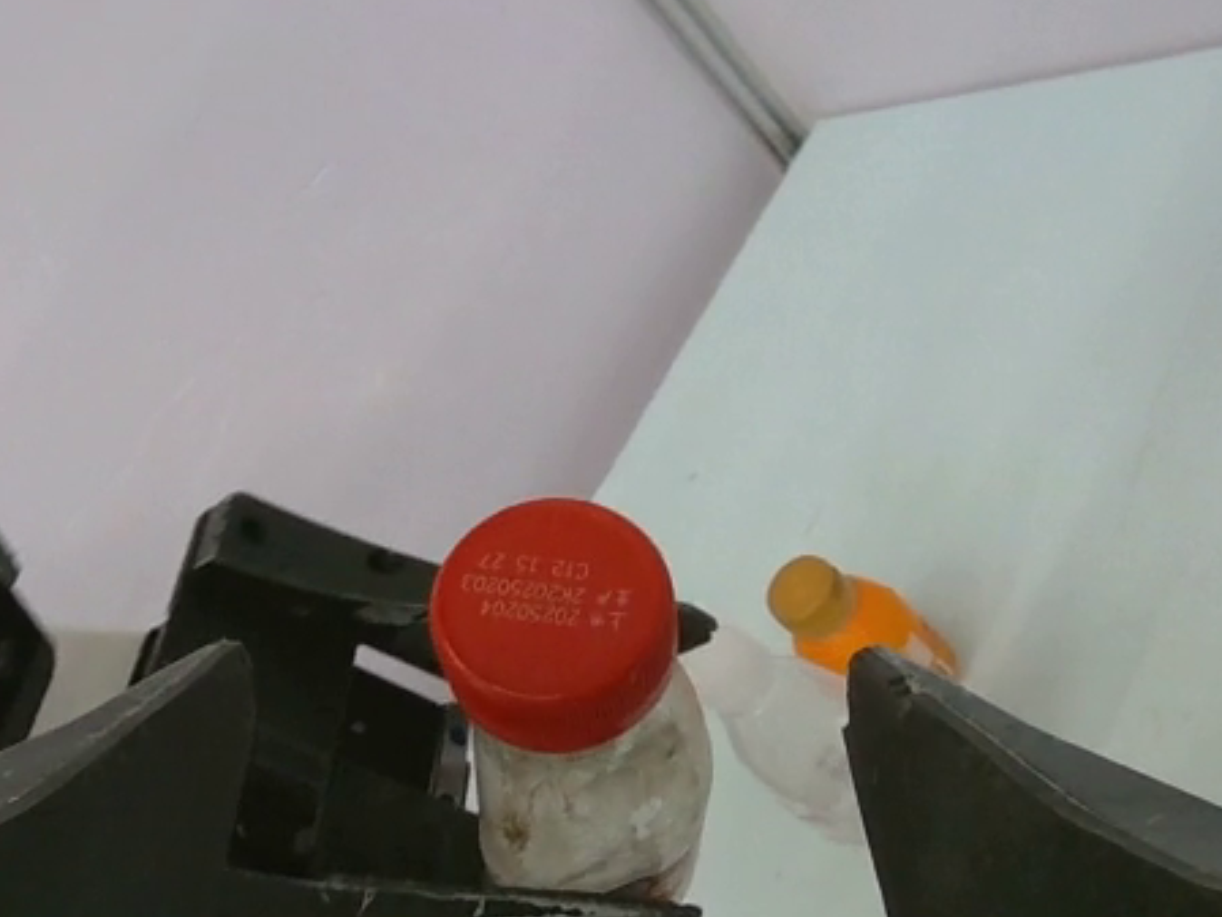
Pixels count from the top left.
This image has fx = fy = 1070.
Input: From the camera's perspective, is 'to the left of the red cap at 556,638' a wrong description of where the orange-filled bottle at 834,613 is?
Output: Yes.
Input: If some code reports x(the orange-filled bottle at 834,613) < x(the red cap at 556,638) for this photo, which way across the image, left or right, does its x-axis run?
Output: Left.
